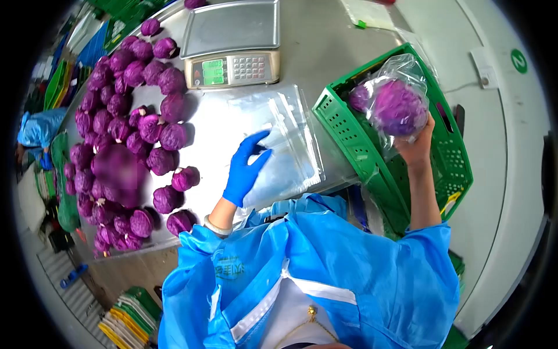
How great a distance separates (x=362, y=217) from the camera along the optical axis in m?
1.224

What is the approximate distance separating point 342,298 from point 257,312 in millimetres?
93

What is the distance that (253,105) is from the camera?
1.923ft

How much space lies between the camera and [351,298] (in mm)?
142

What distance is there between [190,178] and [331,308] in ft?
1.881

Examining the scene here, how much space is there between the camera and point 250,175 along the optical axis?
348 mm

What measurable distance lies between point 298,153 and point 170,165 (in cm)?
46.6

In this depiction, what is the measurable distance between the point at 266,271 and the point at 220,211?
0.620ft

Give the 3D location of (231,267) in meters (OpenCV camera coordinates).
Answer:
(-0.074, 0.132, 0.228)

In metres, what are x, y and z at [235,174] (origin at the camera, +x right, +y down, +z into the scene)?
(-0.095, -0.004, 0.350)

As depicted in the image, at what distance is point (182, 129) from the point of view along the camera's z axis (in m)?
0.524

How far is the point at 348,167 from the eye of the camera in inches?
26.54

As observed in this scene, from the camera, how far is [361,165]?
21.06 inches

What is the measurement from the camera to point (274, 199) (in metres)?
0.649

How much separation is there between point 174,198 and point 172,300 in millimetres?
480

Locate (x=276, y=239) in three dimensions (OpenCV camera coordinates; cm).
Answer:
(-1.0, 10.0, 27.3)

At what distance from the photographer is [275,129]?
0.584 meters
